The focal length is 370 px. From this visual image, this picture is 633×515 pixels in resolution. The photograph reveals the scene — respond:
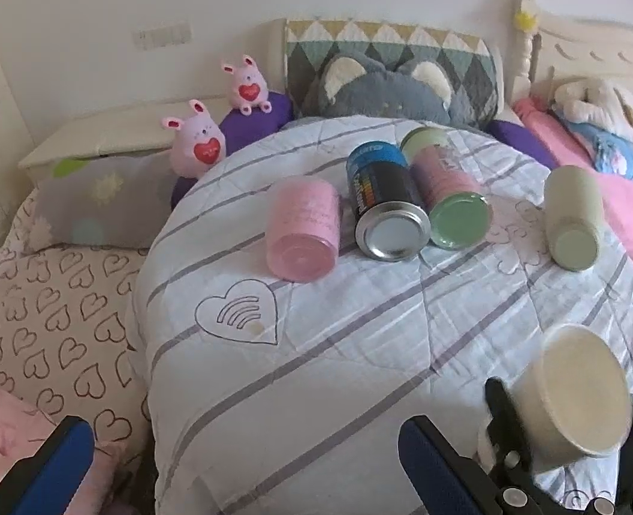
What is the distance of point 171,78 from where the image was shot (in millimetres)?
1293

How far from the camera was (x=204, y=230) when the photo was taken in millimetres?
344

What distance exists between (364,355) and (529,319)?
153mm

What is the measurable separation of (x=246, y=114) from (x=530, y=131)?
86.3 centimetres

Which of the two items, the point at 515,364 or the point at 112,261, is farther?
the point at 112,261

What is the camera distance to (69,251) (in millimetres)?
977

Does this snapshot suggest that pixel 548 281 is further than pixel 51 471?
Yes

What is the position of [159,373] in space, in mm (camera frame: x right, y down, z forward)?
(-116, 85, 248)

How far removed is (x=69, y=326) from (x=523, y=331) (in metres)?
0.94

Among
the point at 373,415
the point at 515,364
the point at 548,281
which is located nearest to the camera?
the point at 373,415

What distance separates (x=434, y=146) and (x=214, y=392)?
308mm

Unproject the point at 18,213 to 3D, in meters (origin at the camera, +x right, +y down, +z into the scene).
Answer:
(-1.147, -0.223, 1.104)

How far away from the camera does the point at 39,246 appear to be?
978mm

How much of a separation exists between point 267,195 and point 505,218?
263 mm

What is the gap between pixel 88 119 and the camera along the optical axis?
1392 mm

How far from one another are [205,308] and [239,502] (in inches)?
5.83

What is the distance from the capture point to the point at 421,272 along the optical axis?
0.31 meters

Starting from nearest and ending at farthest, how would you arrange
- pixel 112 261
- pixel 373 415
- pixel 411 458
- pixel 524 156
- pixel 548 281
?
pixel 411 458, pixel 373 415, pixel 548 281, pixel 524 156, pixel 112 261

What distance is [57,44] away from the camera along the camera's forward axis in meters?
1.13

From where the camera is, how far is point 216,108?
123.4cm

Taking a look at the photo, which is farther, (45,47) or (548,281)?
(45,47)

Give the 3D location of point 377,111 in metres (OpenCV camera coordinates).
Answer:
(0.177, -0.396, 0.944)

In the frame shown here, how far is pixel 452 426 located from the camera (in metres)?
0.21
